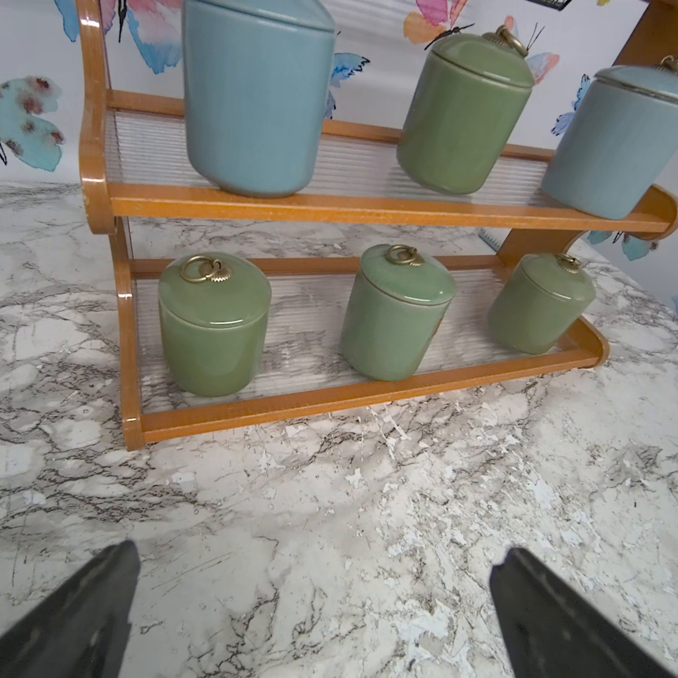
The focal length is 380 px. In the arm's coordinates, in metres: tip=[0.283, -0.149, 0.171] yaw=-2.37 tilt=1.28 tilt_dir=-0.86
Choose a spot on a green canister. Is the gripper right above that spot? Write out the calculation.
Green canister: pixel (214, 292)
Spot straight below the gripper: (248, 671)
Offset right in the image ≈ -0.052 m
Offset up in the image ≈ 0.163 m
Image right, in the arm's axes = (cos(yaw), sin(yaw)) = (cos(-2.37), sin(-2.37)) = (-0.717, -0.697)
Image up, in the arm's axes = (-sin(yaw), cos(yaw)) = (0.697, -0.717)
Move = offset right * image right + offset up * image up = -0.052 * (-0.717, -0.697) + 0.163 * (0.697, -0.717) = (0.151, -0.081) m
Target = tip + move = (0.283, -0.149) + (0.151, -0.081) = (0.434, -0.230) m
Length of the move = sqrt(0.151^2 + (-0.081)^2) = 0.171 m
Lined up (within 0.02 m)? 0.171 >= 0.02, so no
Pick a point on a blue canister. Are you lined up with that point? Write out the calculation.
Blue canister: pixel (256, 46)
Spot straight below the gripper: (248, 671)
Offset right in the image ≈ -0.041 m (measured in the arm's xy plane; from this camera angle, the point appears right of the landing spot)
Offset up in the image ≈ 0.169 m
Image right, in the arm's axes = (cos(yaw), sin(yaw)) = (cos(-2.37), sin(-2.37)) = (-0.717, -0.697)
Image up, in the arm's axes = (-sin(yaw), cos(yaw)) = (0.697, -0.717)
Move = offset right * image right + offset up * image up = -0.041 * (-0.717, -0.697) + 0.169 * (0.697, -0.717) = (0.147, -0.093) m
Target = tip + move = (0.283, -0.149) + (0.147, -0.093) = (0.430, -0.242) m
Length of the move = sqrt(0.147^2 + (-0.093)^2) = 0.174 m
Lined up (within 0.02 m)? 0.174 >= 0.02, so no
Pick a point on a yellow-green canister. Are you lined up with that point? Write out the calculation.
Yellow-green canister: pixel (550, 290)
Spot straight below the gripper: (248, 671)
Offset right in the image ≈ 0.243 m
Offset up in the image ≈ 0.258 m
Image right, in the arm's axes = (cos(yaw), sin(yaw)) = (cos(-2.37), sin(-2.37)) = (-0.717, -0.697)
Image up, in the arm's axes = (-sin(yaw), cos(yaw)) = (0.697, -0.717)
Move = offset right * image right + offset up * image up = 0.243 * (-0.717, -0.697) + 0.258 * (0.697, -0.717) = (0.006, -0.354) m
Target = tip + move = (0.283, -0.149) + (0.006, -0.354) = (0.289, -0.503) m
Length of the move = sqrt(0.006^2 + (-0.354)^2) = 0.354 m
Lined up (within 0.02 m)? 0.354 >= 0.02, so no
